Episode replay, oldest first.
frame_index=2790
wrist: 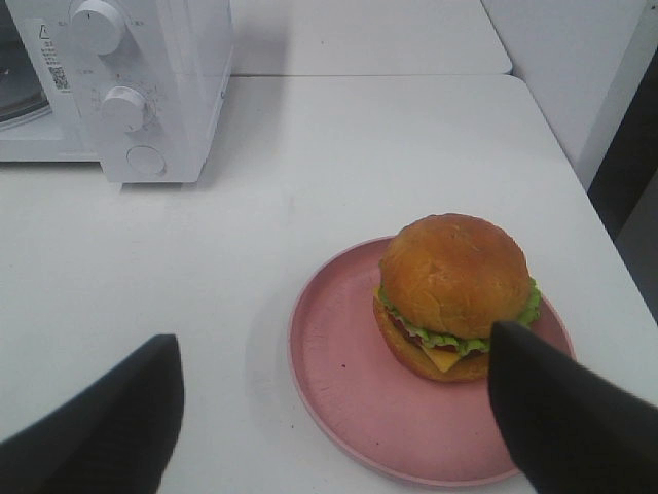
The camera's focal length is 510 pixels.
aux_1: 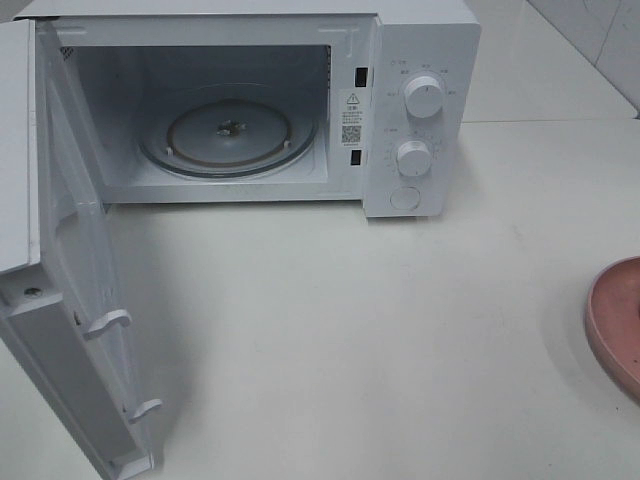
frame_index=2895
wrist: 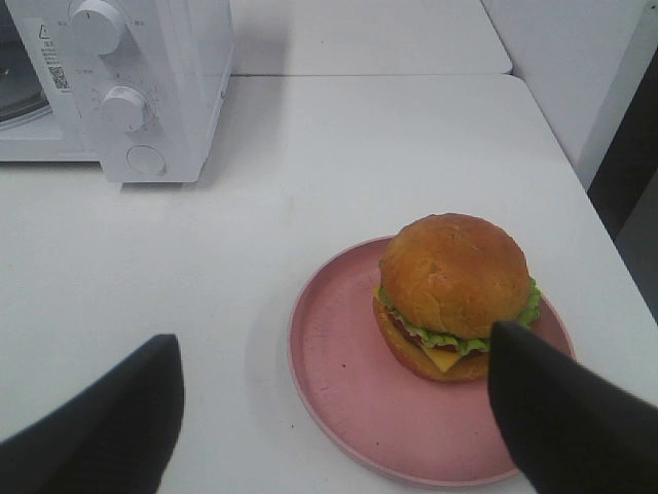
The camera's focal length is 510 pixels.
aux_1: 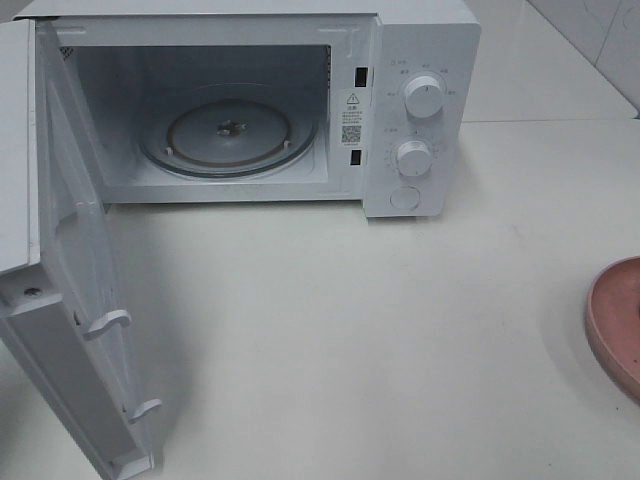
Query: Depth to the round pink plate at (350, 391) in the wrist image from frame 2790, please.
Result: 378 millimetres.
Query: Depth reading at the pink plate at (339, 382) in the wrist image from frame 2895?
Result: 383 millimetres.
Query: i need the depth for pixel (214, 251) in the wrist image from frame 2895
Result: 479 millimetres.
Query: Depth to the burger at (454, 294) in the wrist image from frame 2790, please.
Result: 333 millimetres.
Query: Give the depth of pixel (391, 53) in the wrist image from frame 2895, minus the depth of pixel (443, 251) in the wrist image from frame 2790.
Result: 395 millimetres.
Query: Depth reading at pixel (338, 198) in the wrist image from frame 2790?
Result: 529 millimetres.
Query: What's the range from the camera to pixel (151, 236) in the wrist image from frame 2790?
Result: 493 millimetres.
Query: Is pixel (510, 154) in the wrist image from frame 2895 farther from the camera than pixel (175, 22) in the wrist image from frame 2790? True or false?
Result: True.
